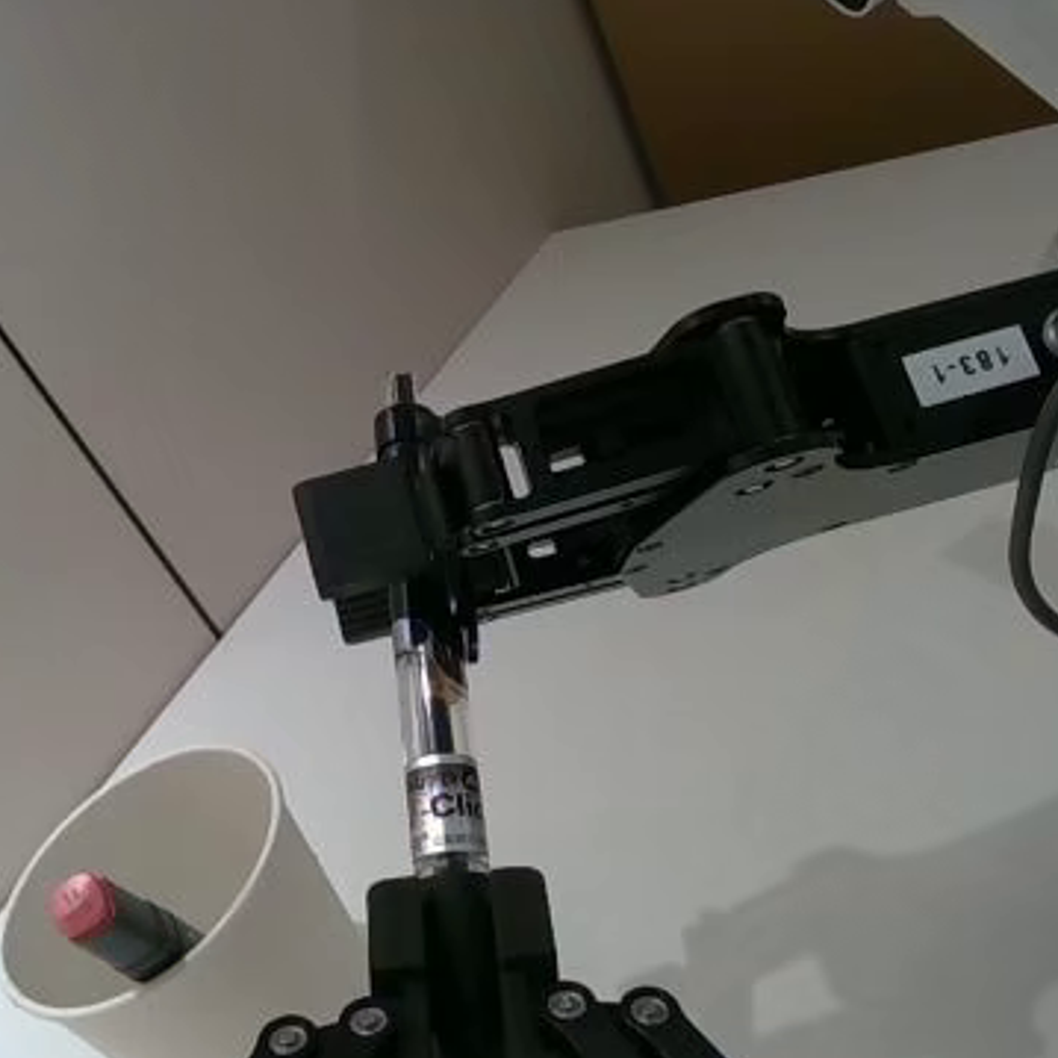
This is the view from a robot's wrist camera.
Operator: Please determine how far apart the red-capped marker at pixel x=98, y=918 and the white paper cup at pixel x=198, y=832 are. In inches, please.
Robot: Roughly 4.1 in.
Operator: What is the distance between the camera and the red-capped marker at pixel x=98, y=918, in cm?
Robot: Its depth is about 24.6 cm.
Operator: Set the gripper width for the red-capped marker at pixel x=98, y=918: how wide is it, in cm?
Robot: 1.6 cm or so.
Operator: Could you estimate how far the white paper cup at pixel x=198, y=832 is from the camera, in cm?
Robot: The camera is 34.9 cm from the white paper cup at pixel x=198, y=832.
